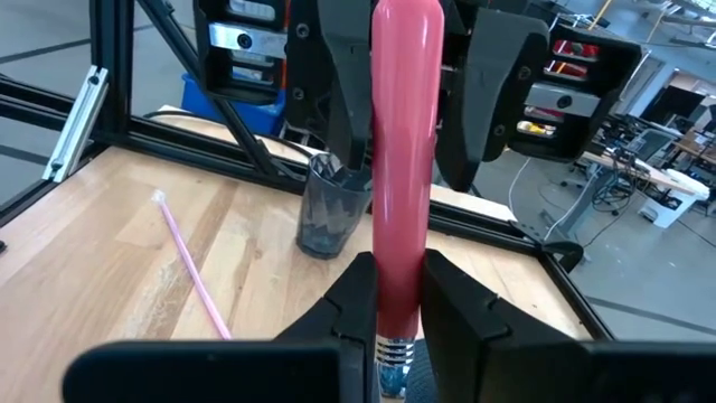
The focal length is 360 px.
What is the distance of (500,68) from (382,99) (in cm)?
6.2

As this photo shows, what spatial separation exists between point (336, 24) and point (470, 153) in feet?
0.206

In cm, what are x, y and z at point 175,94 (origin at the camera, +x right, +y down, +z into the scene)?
(-126.7, -74.1, 245.9)

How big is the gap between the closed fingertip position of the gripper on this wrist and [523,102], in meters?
0.091

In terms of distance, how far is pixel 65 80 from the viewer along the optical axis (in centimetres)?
220.3

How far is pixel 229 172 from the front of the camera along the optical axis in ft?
1.782

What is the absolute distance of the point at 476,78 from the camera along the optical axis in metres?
0.125

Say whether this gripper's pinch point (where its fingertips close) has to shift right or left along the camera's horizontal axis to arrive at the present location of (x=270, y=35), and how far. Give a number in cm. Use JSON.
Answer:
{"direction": "left", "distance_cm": 4.7}

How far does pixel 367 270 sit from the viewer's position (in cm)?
8.9

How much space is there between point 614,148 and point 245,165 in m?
2.730

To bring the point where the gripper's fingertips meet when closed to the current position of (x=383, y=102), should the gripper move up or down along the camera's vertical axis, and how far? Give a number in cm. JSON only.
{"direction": "up", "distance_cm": 4.4}

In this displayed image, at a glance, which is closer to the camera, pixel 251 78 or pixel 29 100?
pixel 251 78

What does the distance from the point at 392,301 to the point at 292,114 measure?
0.088m

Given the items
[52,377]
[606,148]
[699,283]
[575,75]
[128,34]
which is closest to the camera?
[575,75]

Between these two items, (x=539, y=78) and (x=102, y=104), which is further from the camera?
(x=102, y=104)

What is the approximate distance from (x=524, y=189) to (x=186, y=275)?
12.166 feet

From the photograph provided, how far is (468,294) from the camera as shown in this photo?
0.075 metres

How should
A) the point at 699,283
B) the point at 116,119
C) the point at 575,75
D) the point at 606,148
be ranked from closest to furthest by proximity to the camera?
the point at 575,75 → the point at 116,119 → the point at 606,148 → the point at 699,283

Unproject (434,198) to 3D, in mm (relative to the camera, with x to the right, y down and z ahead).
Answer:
(144, -8, 703)

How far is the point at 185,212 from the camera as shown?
44.8 cm

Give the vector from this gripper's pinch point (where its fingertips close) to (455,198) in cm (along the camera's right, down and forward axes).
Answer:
(18.5, -2.7, 63.3)

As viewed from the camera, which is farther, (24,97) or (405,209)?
(24,97)

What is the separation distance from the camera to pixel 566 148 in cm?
16.6

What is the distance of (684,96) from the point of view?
13.902 ft

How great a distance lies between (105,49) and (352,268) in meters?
0.511

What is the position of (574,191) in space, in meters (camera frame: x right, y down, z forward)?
(2.433, -0.125, 4.087)

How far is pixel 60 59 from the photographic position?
7.862 feet
